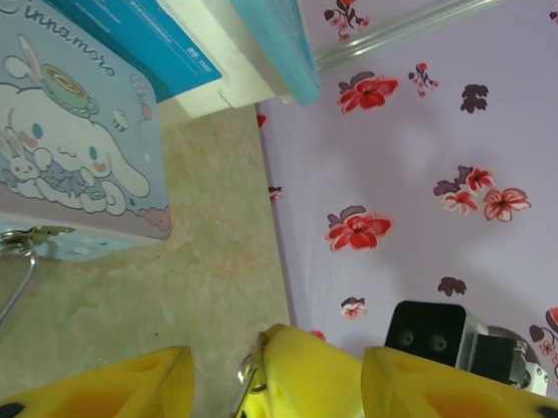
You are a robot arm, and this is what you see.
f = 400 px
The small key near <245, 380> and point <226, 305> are 348 millimeters apart.
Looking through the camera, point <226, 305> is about 469 millimeters away.
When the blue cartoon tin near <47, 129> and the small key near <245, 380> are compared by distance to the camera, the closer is the small key.
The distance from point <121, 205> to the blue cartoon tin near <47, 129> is 57 millimeters.
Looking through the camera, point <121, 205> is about 232 millimeters away.
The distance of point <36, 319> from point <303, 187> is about 596 millimeters.
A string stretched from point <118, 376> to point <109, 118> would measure 205 millimeters.
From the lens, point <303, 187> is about 791 millimeters away.
